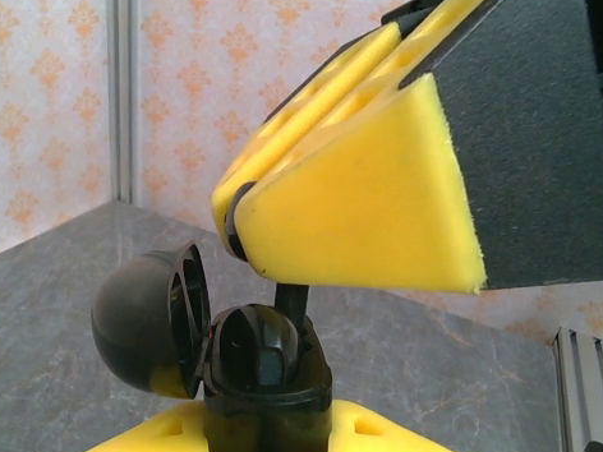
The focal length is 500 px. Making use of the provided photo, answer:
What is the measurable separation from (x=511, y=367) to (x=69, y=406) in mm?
493

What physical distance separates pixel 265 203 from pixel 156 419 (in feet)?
0.133

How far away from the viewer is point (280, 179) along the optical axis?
0.269 feet

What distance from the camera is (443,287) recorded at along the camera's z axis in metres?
0.080

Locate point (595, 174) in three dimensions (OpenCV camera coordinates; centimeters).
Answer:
(4.8, -0.8, 8.6)

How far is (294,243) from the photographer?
85 millimetres

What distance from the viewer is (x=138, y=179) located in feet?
2.893

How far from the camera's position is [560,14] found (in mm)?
80

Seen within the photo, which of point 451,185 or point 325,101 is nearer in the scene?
point 451,185

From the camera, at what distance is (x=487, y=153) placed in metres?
0.078

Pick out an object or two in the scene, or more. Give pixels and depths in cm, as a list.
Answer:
- black earbud [291, 299]: 9.3 cm
- open black case [262, 413]: 7.3 cm

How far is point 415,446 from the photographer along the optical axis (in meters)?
0.075

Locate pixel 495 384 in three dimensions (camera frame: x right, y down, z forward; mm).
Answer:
(217, 179, 574)

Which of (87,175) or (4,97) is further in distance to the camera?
(87,175)

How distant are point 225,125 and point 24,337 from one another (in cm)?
42.5

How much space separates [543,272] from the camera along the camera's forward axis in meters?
0.085

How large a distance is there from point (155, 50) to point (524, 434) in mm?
715
